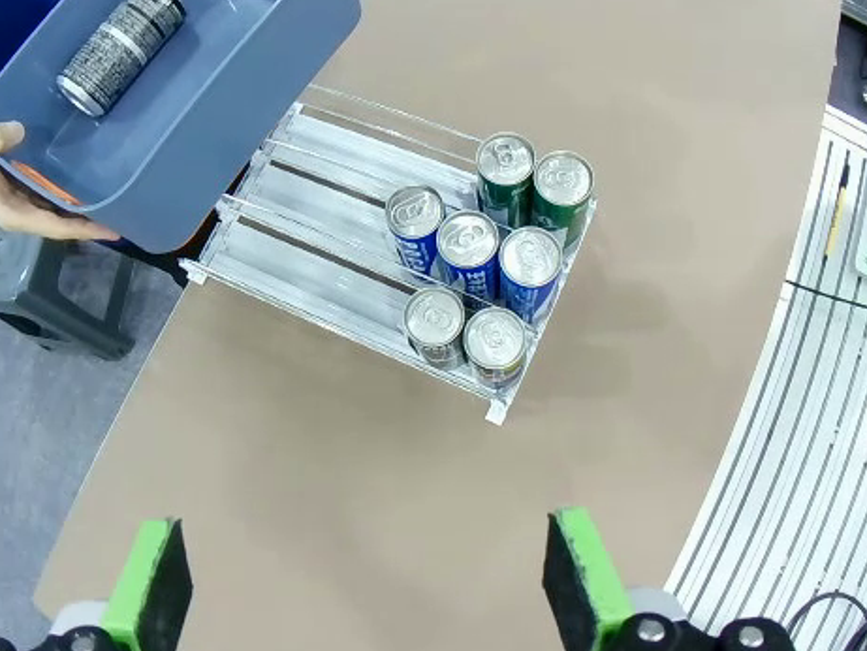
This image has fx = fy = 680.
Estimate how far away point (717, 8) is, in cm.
71.5
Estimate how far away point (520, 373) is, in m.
0.628
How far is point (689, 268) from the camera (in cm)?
64.8
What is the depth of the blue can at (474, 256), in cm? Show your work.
Actual size ≈ 4.6 cm
Opposite edges: (440, 255), (496, 257)
Size in the image = √((496 - 440)² + (257 - 255)²) = 56 px
Distance = focal length · actual size / size in the image = 680 · 4.6 / 56 = 55.9 cm
